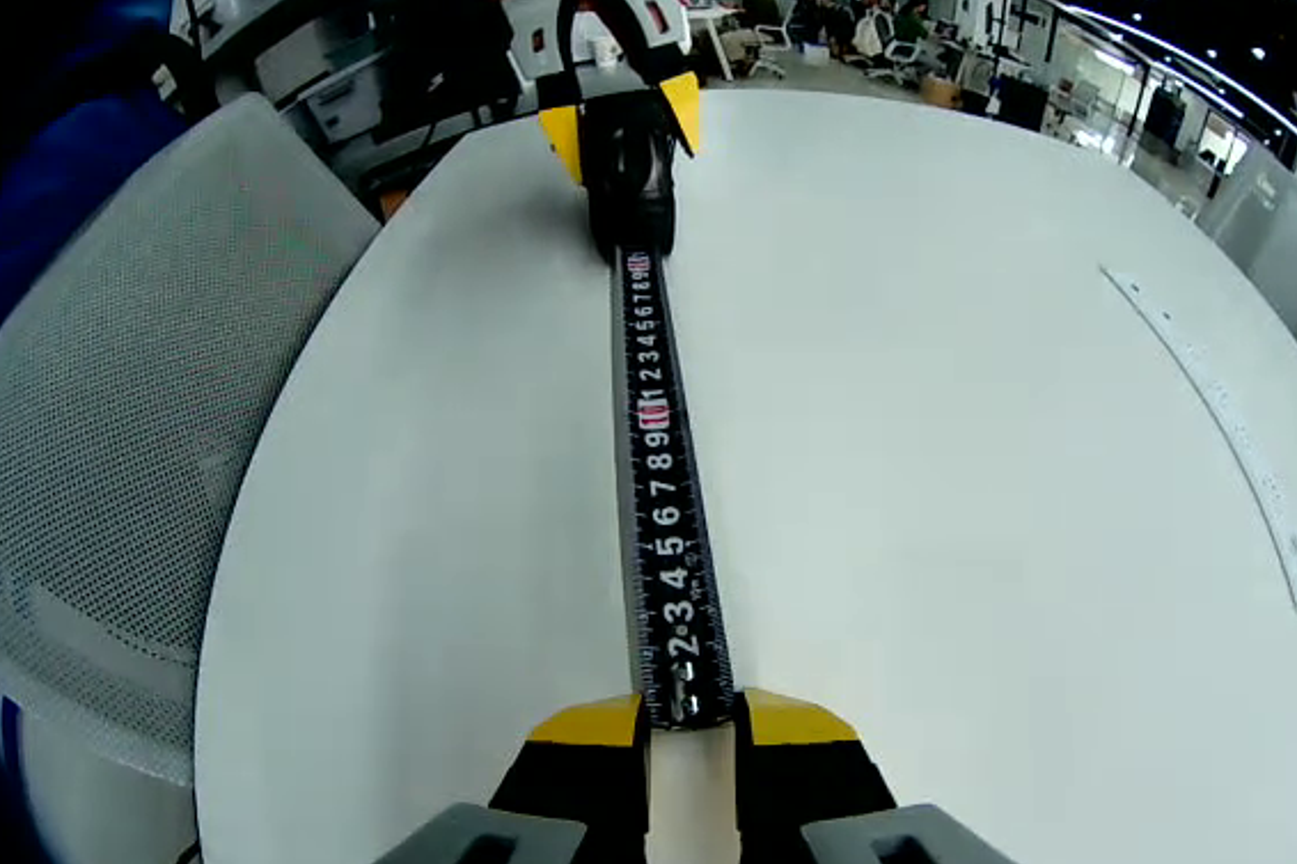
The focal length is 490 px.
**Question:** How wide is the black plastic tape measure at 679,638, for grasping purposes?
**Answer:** 23 mm

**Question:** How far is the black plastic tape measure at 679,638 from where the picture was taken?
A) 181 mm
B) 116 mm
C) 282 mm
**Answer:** B

